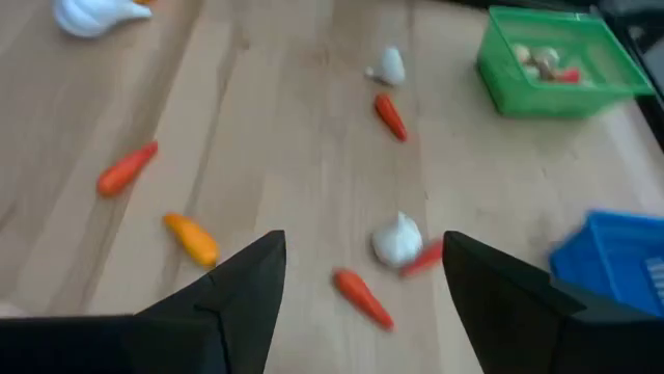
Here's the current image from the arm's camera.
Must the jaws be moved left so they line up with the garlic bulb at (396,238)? no
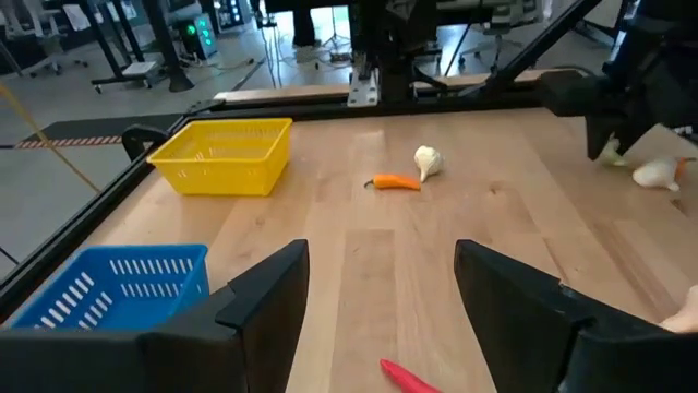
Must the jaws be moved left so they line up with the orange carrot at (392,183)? no
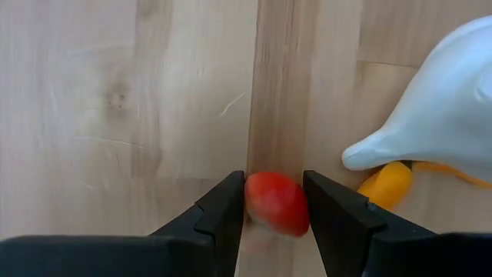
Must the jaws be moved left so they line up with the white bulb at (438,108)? no
